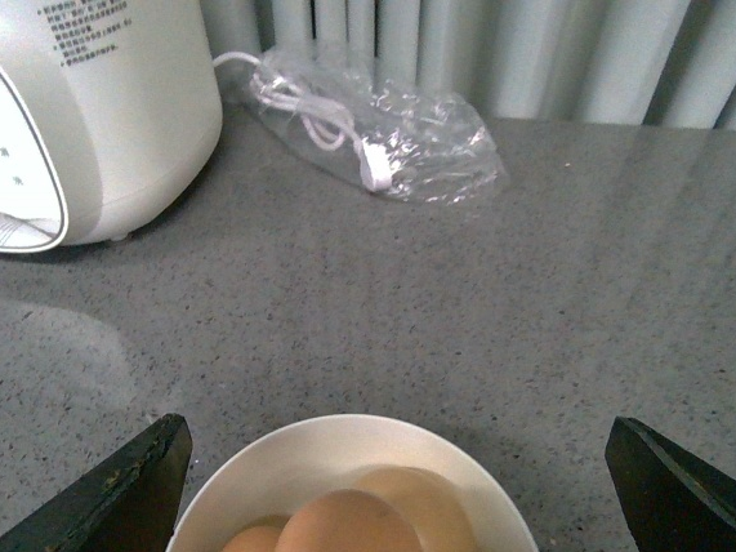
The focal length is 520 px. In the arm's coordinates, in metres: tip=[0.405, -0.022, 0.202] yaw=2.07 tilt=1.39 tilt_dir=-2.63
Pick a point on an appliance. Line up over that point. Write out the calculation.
Appliance: pixel (80, 106)
Where the gripper would land: (386, 541)
Offset right in the picture ≈ -0.152 m
Offset up in the picture ≈ 0.214 m
Picture right, in the arm's axes = (cos(yaw), sin(yaw)) = (cos(2.07), sin(2.07)) = (-0.479, 0.878)
Picture up, in the arm's axes = (-sin(yaw), cos(yaw)) = (-0.878, -0.479)
Move = offset right × picture right + offset up × picture up = -0.152 × (-0.479, 0.878) + 0.214 × (-0.878, -0.479) = (-0.115, -0.236) m
Goal = tip + move = (0.405, -0.022) + (-0.115, -0.236) = (0.290, -0.258) m
Distance to move = √((-0.115)² + (-0.236)²) = 0.263 m
Lined up before the move (within 0.02 m)? 0.263 ≥ 0.02, so no
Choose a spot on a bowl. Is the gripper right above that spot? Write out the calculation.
Bowl: pixel (306, 458)
Where the gripper would land: (386, 541)
Offset right in the picture ≈ -0.027 m
Offset up in the picture ≈ 0.052 m
Picture right, in the arm's axes = (cos(yaw), sin(yaw)) = (cos(2.07), sin(2.07)) = (-0.479, 0.878)
Picture up, in the arm's axes = (-sin(yaw), cos(yaw)) = (-0.878, -0.479)
Move = offset right × picture right + offset up × picture up = -0.027 × (-0.479, 0.878) + 0.052 × (-0.878, -0.479) = (-0.033, -0.049) m
Goal = tip + move = (0.405, -0.022) + (-0.033, -0.049) = (0.372, -0.071) m
Distance to move = √((-0.033)² + (-0.049)²) = 0.059 m
Lined up (within 0.02 m)? 0.059 ≥ 0.02, so no
